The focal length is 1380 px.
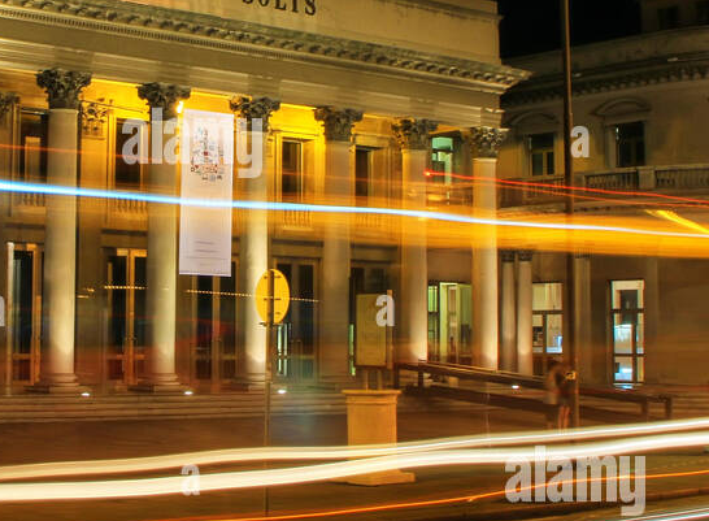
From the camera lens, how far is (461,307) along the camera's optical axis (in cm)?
4722

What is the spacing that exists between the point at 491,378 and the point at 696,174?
13.0 metres

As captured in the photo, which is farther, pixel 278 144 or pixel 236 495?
pixel 278 144

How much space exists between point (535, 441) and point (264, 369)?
1292 centimetres

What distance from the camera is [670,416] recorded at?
34237mm

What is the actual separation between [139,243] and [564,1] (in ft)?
49.7

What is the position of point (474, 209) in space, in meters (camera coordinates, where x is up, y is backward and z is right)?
(1.53, -41.81, 3.55)

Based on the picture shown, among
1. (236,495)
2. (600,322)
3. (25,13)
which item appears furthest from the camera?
(600,322)

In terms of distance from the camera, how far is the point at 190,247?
34.3 metres

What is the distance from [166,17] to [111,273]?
7.02m

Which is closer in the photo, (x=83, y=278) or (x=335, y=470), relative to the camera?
(x=335, y=470)

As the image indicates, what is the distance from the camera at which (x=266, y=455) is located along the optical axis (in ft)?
63.5

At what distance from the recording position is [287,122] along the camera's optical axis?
39575 mm

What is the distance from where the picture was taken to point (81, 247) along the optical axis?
34.7 m

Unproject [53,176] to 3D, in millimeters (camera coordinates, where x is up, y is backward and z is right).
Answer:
(2006, -32233, -7155)

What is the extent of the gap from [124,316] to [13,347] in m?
3.52

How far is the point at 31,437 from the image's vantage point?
1005 inches

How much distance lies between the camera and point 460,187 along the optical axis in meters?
43.1

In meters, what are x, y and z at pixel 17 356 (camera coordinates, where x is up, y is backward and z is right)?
(-2.41, -33.66, -8.36)

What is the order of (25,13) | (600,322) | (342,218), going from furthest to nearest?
1. (600,322)
2. (342,218)
3. (25,13)

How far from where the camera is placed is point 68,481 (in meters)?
19.2

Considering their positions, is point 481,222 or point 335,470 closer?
point 335,470

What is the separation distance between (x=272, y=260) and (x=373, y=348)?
5.28 m
